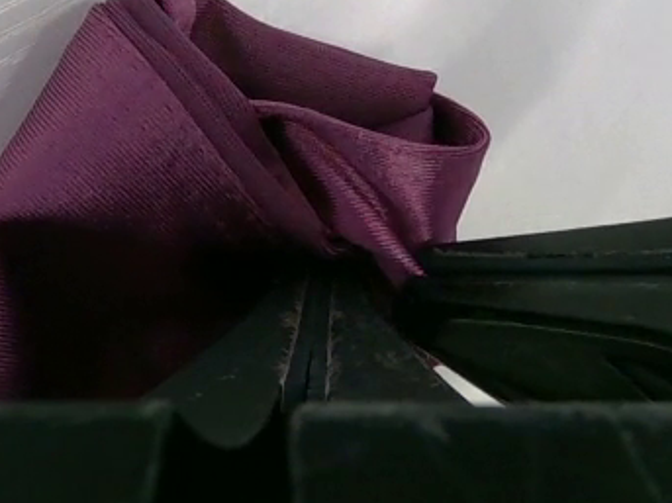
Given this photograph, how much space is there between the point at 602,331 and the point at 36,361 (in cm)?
8.2

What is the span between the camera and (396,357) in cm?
9.2

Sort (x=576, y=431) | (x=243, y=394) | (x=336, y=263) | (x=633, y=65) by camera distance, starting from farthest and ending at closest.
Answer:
1. (x=633, y=65)
2. (x=336, y=263)
3. (x=243, y=394)
4. (x=576, y=431)

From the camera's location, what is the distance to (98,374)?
0.125m

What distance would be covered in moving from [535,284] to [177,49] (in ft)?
0.206

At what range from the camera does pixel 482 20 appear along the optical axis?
0.589 ft

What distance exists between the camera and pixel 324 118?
0.123 m

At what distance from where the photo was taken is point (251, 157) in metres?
0.118

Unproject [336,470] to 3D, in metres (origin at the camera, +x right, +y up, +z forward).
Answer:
(0.000, -0.009, 0.033)

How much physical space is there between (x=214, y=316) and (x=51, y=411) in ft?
0.311

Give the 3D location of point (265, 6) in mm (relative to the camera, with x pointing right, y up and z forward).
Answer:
(-13, 46, 141)

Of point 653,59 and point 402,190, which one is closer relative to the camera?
point 402,190

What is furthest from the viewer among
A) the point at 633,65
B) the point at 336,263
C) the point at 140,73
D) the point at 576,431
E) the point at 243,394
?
the point at 633,65

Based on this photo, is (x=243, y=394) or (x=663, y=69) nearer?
(x=243, y=394)

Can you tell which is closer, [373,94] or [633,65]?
[373,94]

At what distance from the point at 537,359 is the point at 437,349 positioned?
0.057 ft

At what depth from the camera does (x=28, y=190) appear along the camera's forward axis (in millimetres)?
110

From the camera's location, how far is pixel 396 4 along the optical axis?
161 mm

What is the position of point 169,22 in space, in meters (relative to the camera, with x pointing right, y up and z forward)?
(-0.025, 0.035, 0.115)

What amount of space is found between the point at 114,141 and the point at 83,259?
0.061 ft

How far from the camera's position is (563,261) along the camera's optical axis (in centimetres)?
10.4

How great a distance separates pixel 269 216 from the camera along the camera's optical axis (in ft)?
0.395

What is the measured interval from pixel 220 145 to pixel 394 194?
2.9 centimetres
